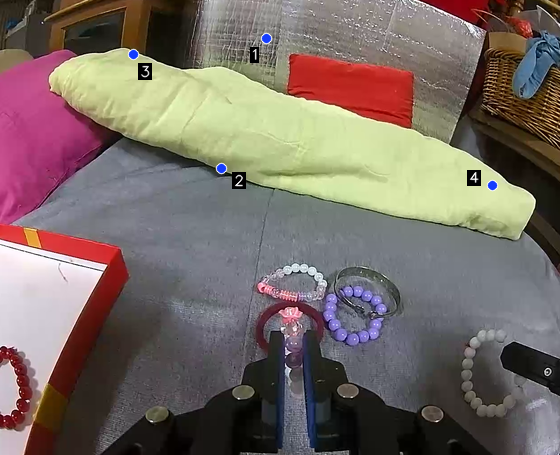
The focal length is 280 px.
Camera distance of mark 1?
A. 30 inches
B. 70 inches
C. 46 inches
A
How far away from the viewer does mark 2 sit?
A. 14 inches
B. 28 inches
A
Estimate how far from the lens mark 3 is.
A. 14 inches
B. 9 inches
A
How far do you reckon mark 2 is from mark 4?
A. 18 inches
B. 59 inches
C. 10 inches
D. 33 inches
A
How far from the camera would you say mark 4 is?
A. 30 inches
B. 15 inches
B
